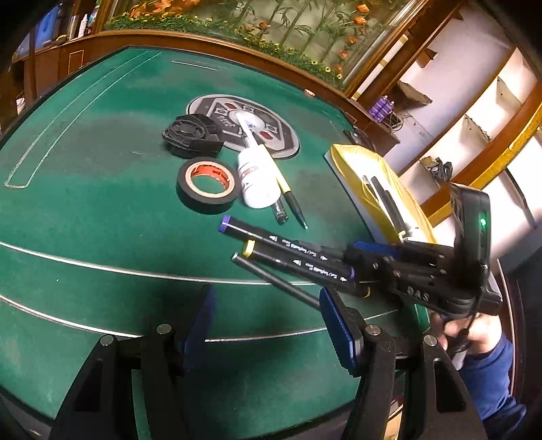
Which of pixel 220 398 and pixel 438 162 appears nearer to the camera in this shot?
pixel 220 398

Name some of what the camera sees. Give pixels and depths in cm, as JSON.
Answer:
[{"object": "purple-capped marker", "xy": [271, 241], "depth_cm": 17.5}, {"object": "black tape roll", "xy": [205, 184], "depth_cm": 19.0}, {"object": "thin black pen", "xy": [276, 283], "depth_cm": 17.0}, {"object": "white bottle", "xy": [257, 179], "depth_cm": 18.4}, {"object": "yellow-capped marker", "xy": [298, 265], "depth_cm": 17.9}, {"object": "yellow-lined tray", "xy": [342, 159], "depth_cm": 30.4}]

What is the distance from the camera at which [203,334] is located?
85 millimetres

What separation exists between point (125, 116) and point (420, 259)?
0.397 m

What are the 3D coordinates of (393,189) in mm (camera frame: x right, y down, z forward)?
(278, -98, 394)

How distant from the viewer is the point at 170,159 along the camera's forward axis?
7.42 inches

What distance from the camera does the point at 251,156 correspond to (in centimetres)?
19.5

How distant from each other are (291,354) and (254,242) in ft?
0.316

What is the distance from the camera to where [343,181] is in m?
0.311

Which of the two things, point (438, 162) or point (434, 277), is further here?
point (438, 162)

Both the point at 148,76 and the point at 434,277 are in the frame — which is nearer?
the point at 434,277

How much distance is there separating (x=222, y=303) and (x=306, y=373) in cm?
9.0

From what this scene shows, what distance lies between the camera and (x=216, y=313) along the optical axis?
0.450ft

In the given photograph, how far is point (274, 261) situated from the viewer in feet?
0.559

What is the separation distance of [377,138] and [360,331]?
1.700 meters

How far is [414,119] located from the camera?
3.955 ft

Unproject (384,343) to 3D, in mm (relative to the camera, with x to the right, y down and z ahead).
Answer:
(45, 43, 63)

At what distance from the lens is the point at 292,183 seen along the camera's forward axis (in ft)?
0.844
